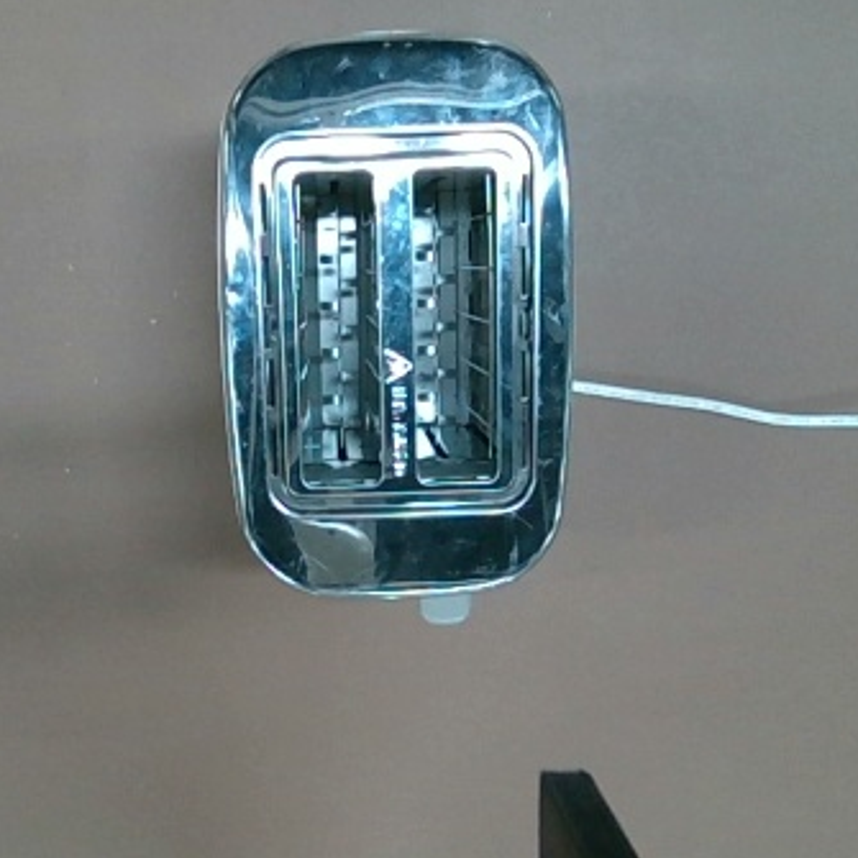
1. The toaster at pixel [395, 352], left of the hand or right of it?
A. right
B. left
A. right
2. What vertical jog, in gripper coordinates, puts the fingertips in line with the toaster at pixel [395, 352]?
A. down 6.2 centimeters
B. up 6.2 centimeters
B. up 6.2 centimeters
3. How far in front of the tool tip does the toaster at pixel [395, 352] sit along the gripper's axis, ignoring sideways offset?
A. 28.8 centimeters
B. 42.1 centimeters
A. 28.8 centimeters
